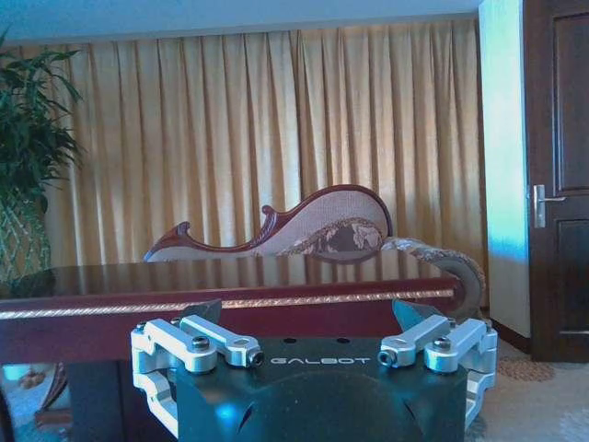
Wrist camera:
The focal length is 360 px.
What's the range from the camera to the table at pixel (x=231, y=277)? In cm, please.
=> 90.6
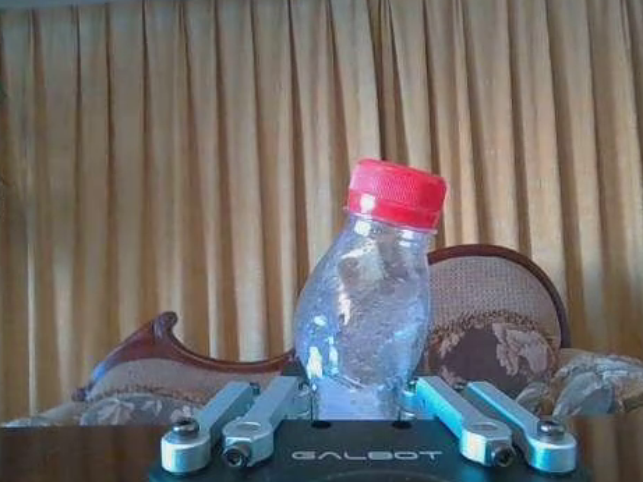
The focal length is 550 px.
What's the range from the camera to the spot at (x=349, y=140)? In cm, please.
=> 245.8
